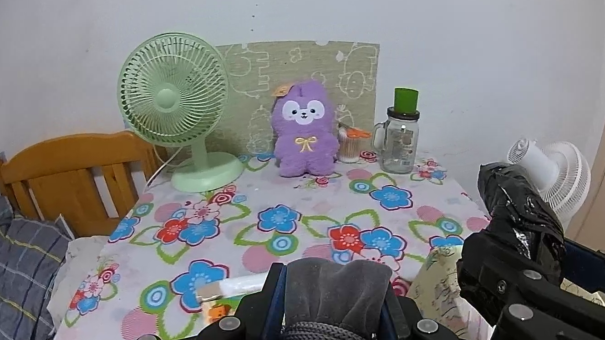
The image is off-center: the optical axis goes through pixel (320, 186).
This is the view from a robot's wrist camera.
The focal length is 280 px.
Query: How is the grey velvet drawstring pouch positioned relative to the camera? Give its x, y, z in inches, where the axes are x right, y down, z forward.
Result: [0.1, 1.7, 3.5]
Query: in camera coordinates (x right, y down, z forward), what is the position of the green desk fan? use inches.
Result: [-10.0, -5.8, 16.4]
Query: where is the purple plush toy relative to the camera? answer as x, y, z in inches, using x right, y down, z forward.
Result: [-1.7, -5.7, 22.6]
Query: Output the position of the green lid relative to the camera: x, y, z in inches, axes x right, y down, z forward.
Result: [6.7, -8.1, 21.6]
